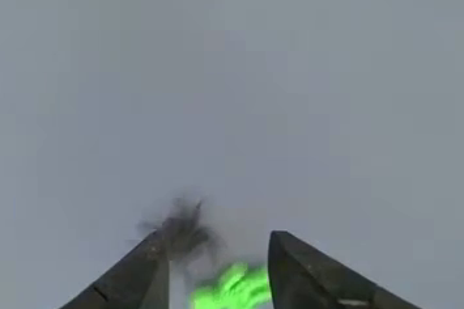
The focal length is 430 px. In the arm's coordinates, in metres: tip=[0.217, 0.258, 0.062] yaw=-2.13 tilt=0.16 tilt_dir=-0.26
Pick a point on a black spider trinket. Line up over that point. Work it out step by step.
Black spider trinket: at (182, 224)
Going straight down, the gripper lands at: (215, 194)
Error right in the picture ≈ -0.013 m
Error up in the picture ≈ -0.012 m
Picture right, in the arm's axes = (cos(yaw), sin(yaw)) = (cos(-2.13), sin(-2.13)) = (-0.531, -0.848)
Picture up, in the arm's axes = (-sin(yaw), cos(yaw)) = (0.848, -0.531)
Move = error right × picture right + error up × picture up = -0.013 × (-0.531, -0.848) + (-0.012) × (0.848, -0.531) = (-0.003, 0.017) m
New position = tip + move = (0.217, 0.258) + (-0.003, 0.017) = (0.214, 0.275) m
Length of the move = √((-0.003)² + 0.017²) = 0.017 m
Lined up to begin with (within 0.02 m)? 0.017 < 0.02, so yes
